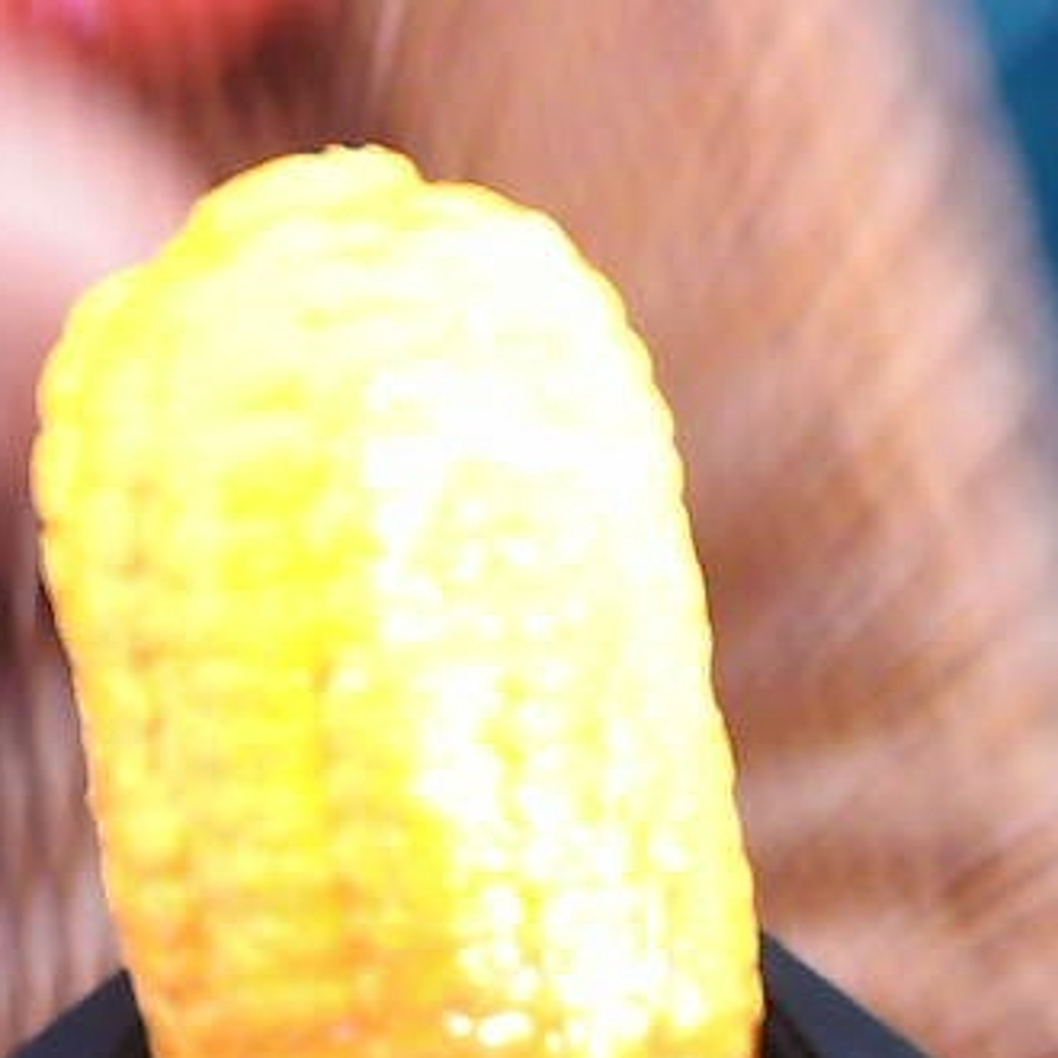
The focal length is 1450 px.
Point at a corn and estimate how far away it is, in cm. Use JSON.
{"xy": [373, 569], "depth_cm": 8.4}
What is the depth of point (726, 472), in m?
0.164
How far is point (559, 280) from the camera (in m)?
0.095
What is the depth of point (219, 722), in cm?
8.5
